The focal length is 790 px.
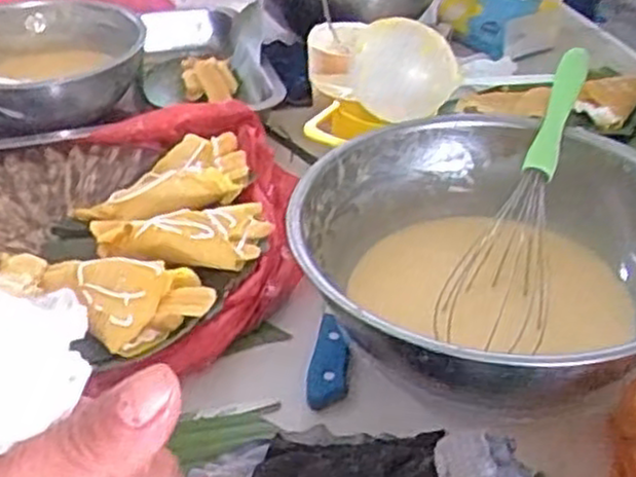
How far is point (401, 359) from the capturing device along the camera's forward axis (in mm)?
428

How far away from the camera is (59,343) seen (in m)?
0.21

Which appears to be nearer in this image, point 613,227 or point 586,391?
point 586,391

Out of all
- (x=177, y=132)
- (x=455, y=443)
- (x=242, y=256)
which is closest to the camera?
(x=455, y=443)

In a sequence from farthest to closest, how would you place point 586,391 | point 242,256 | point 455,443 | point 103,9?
1. point 103,9
2. point 242,256
3. point 586,391
4. point 455,443

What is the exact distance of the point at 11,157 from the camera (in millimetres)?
680

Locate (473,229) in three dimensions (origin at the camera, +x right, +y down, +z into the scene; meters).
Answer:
(0.115, -0.007, 0.586)

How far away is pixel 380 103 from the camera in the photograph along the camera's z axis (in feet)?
2.14

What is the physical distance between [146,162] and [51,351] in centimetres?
49.6

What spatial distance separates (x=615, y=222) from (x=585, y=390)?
0.487 feet

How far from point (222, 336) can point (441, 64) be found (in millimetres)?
273

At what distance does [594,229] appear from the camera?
0.55m

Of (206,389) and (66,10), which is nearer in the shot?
(206,389)

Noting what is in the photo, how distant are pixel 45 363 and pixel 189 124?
1.648 feet

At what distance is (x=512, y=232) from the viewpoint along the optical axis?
0.54 meters

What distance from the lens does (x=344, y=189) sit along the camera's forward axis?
0.55 metres

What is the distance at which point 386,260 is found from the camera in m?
0.59

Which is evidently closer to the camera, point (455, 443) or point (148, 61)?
point (455, 443)

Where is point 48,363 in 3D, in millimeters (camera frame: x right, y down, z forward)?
(-68, 32, 206)

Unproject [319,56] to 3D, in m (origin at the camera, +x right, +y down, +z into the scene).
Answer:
(0.001, -0.170, 0.740)

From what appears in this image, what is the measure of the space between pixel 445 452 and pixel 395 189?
0.826 ft

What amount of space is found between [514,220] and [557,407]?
153 mm

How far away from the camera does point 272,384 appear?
50.3cm
